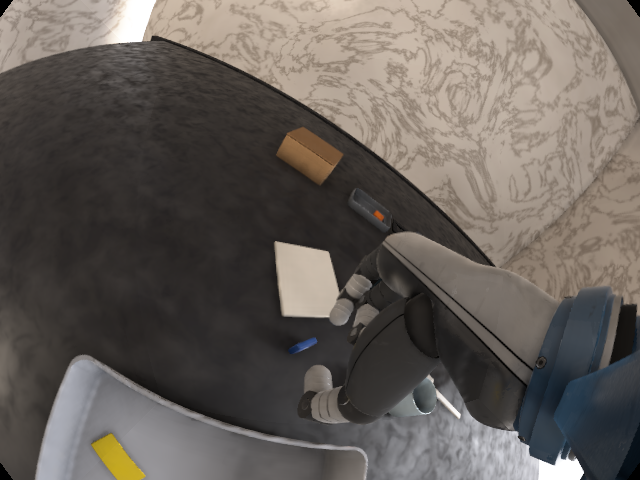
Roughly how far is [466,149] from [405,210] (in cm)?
57.8

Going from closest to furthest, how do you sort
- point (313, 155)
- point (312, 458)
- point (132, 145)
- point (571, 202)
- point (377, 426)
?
point (312, 458)
point (377, 426)
point (132, 145)
point (313, 155)
point (571, 202)

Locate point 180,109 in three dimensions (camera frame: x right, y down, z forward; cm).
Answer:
(-34.7, -32.4, 44.9)

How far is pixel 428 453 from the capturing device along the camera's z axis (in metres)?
0.232

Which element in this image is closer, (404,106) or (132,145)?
(132,145)

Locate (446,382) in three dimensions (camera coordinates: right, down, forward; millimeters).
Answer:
(245, 276, 351)

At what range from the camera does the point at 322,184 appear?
1.803 feet

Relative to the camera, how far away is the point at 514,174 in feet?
2.914

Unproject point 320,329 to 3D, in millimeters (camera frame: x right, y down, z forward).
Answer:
(1, 121, 302)

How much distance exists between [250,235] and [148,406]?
0.870ft

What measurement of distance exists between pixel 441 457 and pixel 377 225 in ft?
1.681

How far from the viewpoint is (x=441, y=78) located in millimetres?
783

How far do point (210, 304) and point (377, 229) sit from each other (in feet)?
1.377

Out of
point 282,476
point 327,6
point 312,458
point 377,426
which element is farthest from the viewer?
point 327,6

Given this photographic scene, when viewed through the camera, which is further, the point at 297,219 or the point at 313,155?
the point at 313,155

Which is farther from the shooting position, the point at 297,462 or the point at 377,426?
the point at 377,426

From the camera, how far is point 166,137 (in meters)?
0.367

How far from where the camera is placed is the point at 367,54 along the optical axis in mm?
823

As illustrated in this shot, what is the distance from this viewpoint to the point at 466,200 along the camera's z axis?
1068mm

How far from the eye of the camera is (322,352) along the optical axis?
0.920 ft

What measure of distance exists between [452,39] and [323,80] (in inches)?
25.92

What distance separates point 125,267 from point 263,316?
0.180 metres

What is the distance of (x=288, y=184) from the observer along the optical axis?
0.475m
